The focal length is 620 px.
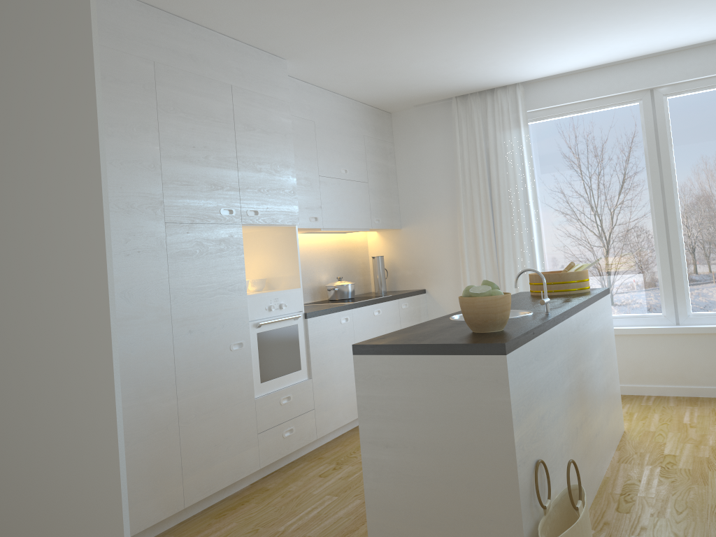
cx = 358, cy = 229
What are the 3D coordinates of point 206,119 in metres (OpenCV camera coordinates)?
(-0.87, -0.63, 3.54)

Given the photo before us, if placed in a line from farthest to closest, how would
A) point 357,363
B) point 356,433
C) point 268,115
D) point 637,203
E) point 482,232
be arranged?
point 482,232
point 637,203
point 356,433
point 268,115
point 357,363

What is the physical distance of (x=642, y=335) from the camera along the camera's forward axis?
499 cm

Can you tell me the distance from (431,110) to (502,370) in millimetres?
4169

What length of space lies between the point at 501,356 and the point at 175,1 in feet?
8.07

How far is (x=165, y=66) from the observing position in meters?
3.31

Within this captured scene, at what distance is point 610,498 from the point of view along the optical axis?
3.04 m

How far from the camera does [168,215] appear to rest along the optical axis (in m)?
3.22

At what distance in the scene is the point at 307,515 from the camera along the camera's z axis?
124 inches

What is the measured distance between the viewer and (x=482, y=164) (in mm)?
5597

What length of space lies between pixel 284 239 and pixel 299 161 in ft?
2.32

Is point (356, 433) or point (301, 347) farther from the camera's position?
point (356, 433)

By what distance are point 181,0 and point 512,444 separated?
2665mm

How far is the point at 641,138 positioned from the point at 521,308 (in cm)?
262

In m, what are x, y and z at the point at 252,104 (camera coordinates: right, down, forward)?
(-0.67, -0.79, 3.92)

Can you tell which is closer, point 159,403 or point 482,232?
point 159,403

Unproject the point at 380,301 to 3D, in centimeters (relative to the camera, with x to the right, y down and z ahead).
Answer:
(18, 59, 513)

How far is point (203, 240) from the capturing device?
3.42m

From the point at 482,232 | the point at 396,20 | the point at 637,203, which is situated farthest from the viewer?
the point at 482,232

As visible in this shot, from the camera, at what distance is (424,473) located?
2224 mm

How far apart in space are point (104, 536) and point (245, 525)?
1.50m

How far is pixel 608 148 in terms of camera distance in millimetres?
5215

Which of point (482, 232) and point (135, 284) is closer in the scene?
point (135, 284)
